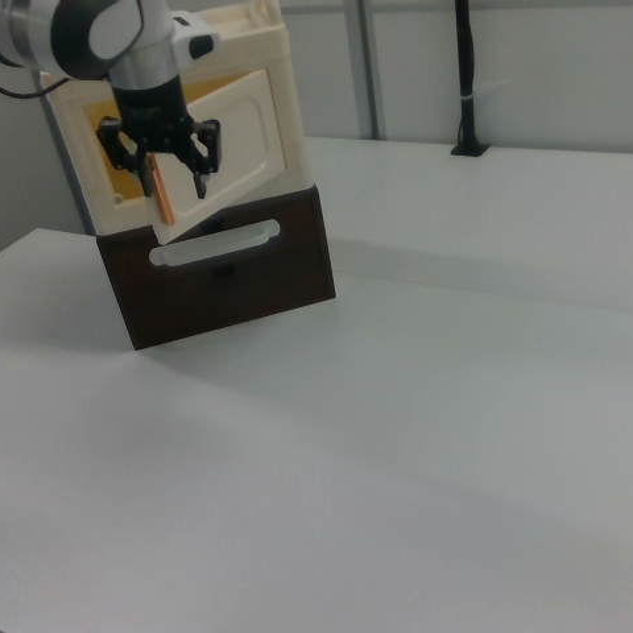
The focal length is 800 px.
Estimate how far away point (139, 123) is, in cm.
88.7
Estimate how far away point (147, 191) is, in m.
1.000
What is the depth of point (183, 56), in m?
0.857
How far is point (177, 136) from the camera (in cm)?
92.9
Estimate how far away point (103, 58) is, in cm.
73.7
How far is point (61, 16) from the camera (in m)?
0.697
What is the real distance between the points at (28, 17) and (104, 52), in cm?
6.8
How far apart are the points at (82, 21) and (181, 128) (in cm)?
22.3
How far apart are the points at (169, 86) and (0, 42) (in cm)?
18.6
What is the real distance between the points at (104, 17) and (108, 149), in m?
0.251
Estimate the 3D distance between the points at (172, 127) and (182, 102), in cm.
3.4
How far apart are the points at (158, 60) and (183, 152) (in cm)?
13.2
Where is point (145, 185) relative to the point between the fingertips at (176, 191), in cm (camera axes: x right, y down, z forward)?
-3.3, -0.5, -2.0
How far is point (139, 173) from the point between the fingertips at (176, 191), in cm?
5.4
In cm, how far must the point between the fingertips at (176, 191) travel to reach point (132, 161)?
6.6
